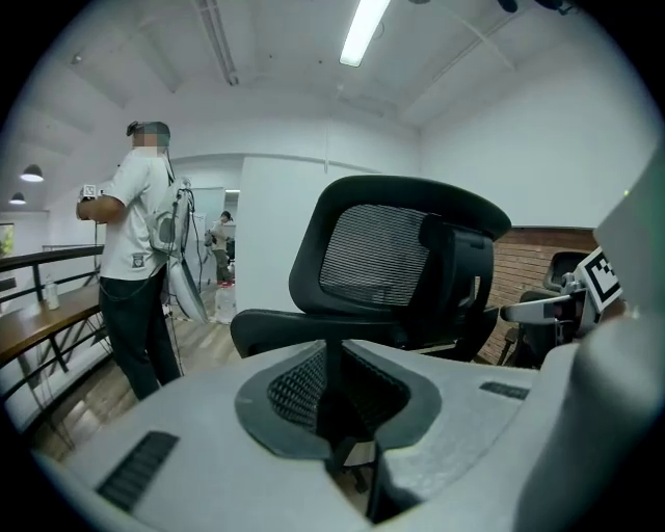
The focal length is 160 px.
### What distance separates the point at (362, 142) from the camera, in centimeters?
179.9

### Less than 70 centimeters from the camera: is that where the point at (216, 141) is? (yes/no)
No.

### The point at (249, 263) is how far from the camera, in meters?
1.768

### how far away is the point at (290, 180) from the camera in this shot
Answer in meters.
1.725

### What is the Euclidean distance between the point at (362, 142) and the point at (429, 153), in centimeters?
102.9

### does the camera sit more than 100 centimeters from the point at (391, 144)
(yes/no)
Yes.

